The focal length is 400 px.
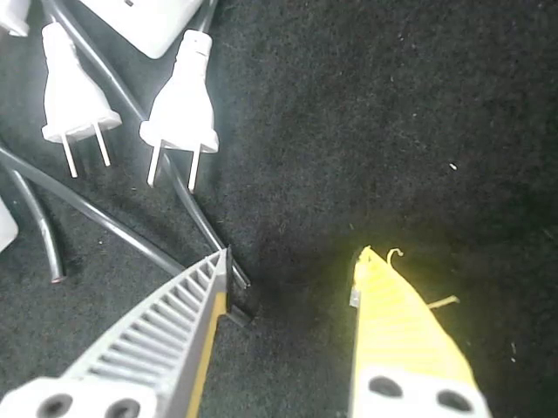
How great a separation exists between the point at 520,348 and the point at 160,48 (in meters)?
0.144

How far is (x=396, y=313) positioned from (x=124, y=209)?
98 millimetres

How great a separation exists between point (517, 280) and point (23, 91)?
0.182 m

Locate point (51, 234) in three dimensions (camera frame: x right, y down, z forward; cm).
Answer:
(-8.0, 1.2, 14.7)

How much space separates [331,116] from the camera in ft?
0.421

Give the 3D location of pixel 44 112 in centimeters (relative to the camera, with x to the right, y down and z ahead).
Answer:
(-8.4, -3.4, 14.9)

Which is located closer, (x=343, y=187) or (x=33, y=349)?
(x=343, y=187)

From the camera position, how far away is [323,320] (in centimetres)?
12.8

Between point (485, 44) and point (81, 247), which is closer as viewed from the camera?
point (485, 44)

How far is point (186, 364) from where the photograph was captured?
0.076 meters

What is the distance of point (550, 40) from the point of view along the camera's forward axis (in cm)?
11.8

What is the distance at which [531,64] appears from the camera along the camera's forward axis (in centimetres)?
11.8

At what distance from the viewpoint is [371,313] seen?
3.72 inches

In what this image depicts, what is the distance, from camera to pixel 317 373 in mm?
128

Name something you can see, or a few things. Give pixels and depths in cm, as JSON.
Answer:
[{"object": "white block", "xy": [153, 23], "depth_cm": 12.0}]

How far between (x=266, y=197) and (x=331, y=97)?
0.127 ft

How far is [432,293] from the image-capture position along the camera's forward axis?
0.121 metres
